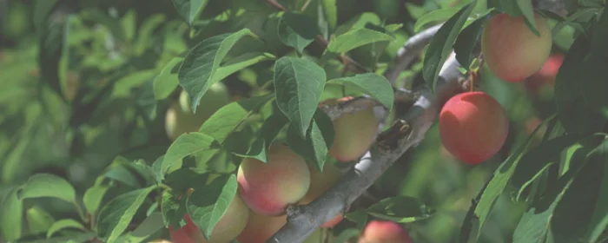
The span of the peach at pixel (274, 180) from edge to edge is 4.9 centimetres.
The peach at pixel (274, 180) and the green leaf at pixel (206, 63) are 9.7 centimetres apart.
